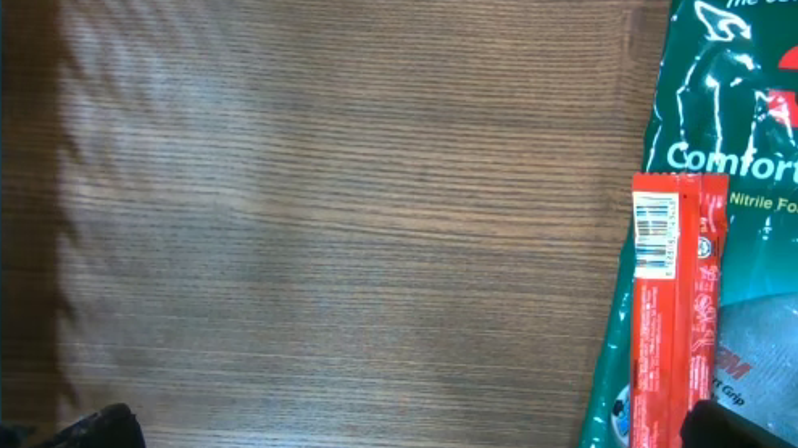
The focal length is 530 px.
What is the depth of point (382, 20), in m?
0.217
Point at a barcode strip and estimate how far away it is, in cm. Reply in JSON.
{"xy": [656, 205], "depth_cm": 19.3}
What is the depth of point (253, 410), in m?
0.231
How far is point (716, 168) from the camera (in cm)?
19.2
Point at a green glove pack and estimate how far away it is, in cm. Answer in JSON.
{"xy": [792, 99], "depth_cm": 18.1}
